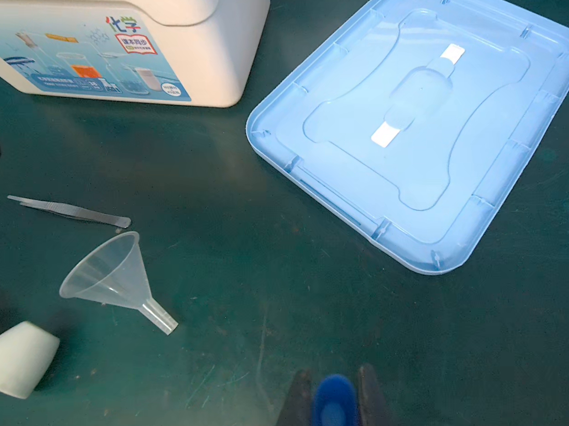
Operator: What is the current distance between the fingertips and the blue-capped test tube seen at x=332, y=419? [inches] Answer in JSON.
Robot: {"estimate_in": 0.6}
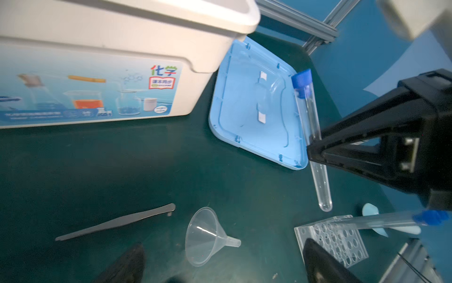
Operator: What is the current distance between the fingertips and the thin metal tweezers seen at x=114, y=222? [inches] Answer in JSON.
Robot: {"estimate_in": 6.3}
